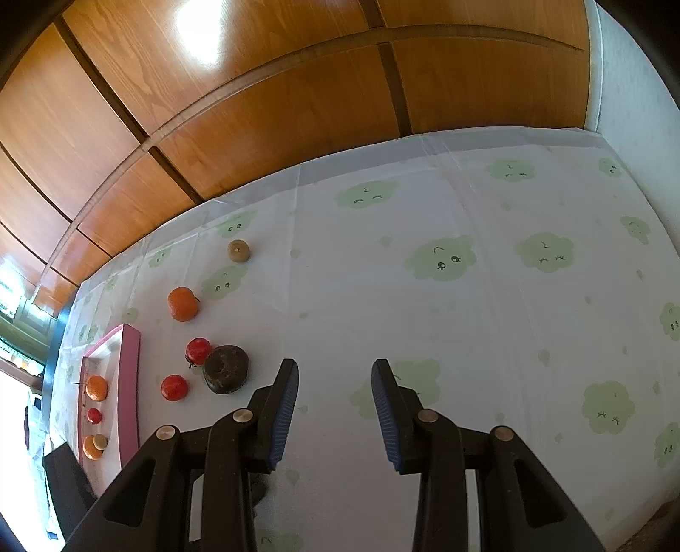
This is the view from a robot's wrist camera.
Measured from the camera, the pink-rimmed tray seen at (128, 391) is 0.230 meters away.
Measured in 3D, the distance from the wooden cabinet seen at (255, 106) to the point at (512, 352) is 0.406 meters.
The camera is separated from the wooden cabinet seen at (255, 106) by 0.281 meters.
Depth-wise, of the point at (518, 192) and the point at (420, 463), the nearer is the point at (420, 463).
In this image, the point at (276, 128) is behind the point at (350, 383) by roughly 0.128 meters.
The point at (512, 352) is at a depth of 0.155 meters.
